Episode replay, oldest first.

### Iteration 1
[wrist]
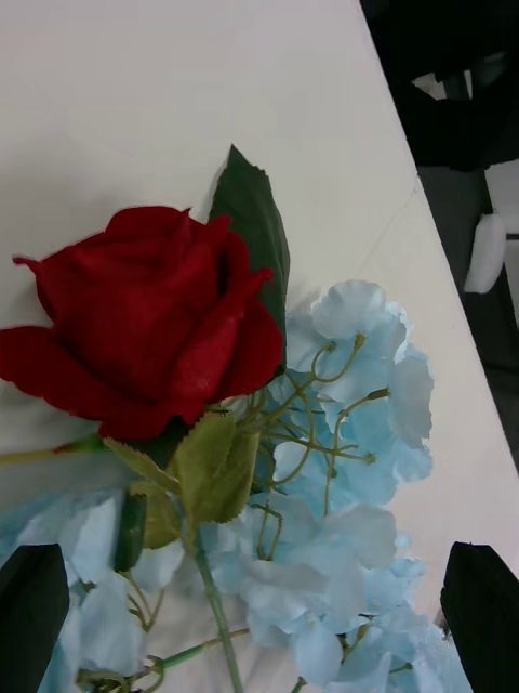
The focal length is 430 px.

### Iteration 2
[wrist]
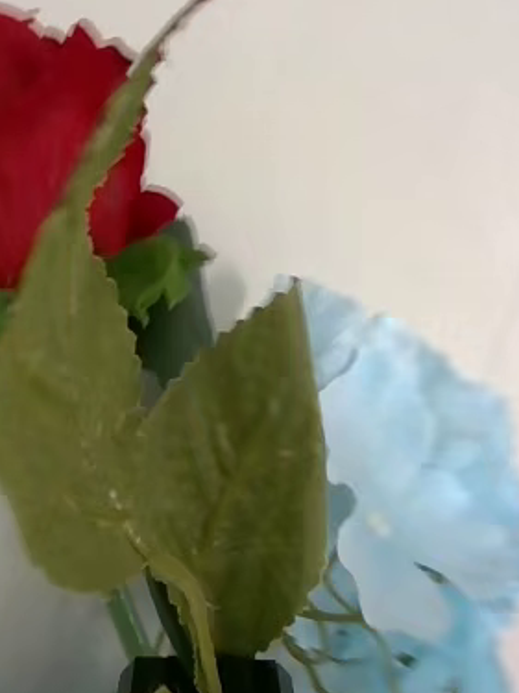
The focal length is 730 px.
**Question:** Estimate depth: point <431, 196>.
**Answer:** 26.6 cm

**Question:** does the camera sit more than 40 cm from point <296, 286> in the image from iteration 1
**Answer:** no

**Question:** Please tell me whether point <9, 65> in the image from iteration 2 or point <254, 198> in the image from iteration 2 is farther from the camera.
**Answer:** point <254, 198> in the image from iteration 2

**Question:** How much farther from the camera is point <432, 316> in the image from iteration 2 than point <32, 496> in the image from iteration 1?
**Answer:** 10.5 cm

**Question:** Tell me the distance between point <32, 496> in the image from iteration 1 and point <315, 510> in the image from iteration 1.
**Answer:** 12.1 cm

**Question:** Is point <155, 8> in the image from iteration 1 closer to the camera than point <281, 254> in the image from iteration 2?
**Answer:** yes

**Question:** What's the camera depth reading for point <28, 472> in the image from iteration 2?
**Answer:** 11.3 cm

